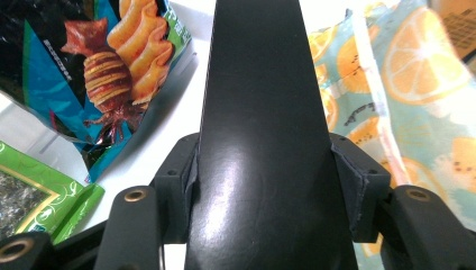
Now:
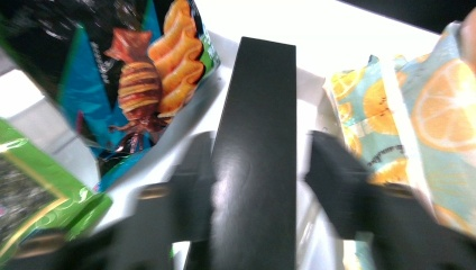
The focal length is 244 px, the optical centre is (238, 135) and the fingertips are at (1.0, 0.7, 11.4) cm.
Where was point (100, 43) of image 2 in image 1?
[52, 39]
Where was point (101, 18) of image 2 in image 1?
[46, 12]
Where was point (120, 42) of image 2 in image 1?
[74, 35]
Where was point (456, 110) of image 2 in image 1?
[421, 62]
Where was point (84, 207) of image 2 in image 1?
[77, 199]
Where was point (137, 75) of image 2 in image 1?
[101, 67]
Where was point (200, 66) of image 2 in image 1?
[168, 46]
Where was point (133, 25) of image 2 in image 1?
[84, 14]
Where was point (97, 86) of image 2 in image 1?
[61, 83]
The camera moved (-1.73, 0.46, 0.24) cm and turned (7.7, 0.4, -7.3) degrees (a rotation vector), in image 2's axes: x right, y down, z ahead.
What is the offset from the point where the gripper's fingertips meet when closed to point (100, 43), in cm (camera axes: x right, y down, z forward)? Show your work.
Match in image 1: (52, 39)
Lens distortion: small
With the camera's turn undone = (52, 39) rotated by (-7.7, -0.4, 7.3) degrees = (69, 53)
Parallax in x = 69 − 100 = -31 px
Pixels from centre = 69 − 238 = -169 px
Depth = (focal length × move right − pixels from centre × move ahead) ÷ parallax = (244 × (-1.73) − (-169) × 0.24) ÷ (-31) = (-422.12 − (-40.56)) ÷ (-31) = -381.56 ÷ (-31) = 12.3 cm
Right of the camera = (x − centre x) × depth ÷ focal length = (100 − 238) × 12.3 ÷ 244 = -7.0 cm
Down from the camera = (y − centre y) × depth ÷ focal length = (43 − 135) × 12.3 ÷ 244 = -4.6 cm
From the fingertips = (right, down, depth) − fingertips = (-7.0, -4.6, 12.3) − (1.0, 0.7, 11.4) = (-8.0, -5.3, 0.9) cm
Between the fingers? no
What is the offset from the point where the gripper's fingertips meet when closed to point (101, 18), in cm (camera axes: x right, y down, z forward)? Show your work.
Match in image 1: (46, 12)
Lens distortion: small
With the camera's turn undone = (46, 12) rotated by (-7.7, -0.4, 7.3) degrees = (69, 29)
Parallax in x = 69 − 101 = -32 px
Pixels from centre = 69 − 238 = -169 px
Depth = (focal length × move right − pixels from centre × move ahead) ÷ parallax = (244 × (-1.73) − (-169) × 0.24) ÷ (-32) = (-422.12 − (-40.56)) ÷ (-32) = -381.56 ÷ (-32) = 11.9 cm
Right of the camera = (x − centre x) × depth ÷ focal length = (101 − 238) × 11.9 ÷ 244 = -6.7 cm
Down from the camera = (y − centre y) × depth ÷ focal length = (18 − 135) × 11.9 ÷ 244 = -5.7 cm
From the fingertips = (right, down, depth) − fingertips = (-6.7, -5.7, 11.9) − (1.0, 0.7, 11.4) = (-7.7, -6.4, 0.5) cm
Between the fingers? no
